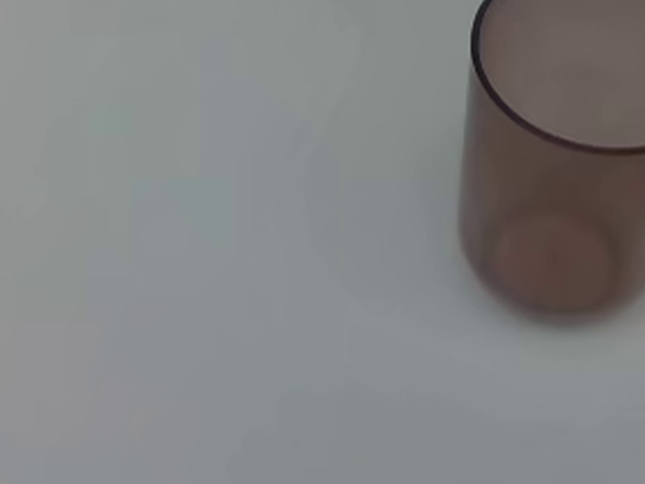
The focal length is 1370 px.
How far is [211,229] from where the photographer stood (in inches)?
16.89

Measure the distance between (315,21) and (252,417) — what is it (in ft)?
0.505

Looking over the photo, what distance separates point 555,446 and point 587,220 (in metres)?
0.072

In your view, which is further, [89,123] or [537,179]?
[89,123]

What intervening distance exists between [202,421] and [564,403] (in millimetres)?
103

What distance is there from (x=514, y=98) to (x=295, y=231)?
0.098 m

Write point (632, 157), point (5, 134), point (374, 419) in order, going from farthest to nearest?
point (5, 134) > point (374, 419) > point (632, 157)

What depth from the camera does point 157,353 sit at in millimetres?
404

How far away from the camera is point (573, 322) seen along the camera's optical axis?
40.8cm

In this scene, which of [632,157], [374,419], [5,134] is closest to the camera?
[632,157]

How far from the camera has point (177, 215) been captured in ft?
1.417

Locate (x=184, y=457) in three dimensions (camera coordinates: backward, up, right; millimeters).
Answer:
(-386, -59, -38)

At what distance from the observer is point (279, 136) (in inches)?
17.68

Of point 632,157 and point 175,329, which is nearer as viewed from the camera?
point 632,157

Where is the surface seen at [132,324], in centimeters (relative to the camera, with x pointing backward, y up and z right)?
(-41.0, -2.4, -5.6)

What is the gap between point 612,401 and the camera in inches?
15.47

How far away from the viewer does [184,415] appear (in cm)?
39.3

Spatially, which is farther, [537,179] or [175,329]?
[175,329]

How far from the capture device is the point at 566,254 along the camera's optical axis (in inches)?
14.48

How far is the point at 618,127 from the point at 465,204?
5.2cm

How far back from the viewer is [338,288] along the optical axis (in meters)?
0.416

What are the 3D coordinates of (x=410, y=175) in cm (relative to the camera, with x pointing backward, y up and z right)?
(-44.0, 2.1, 2.8)
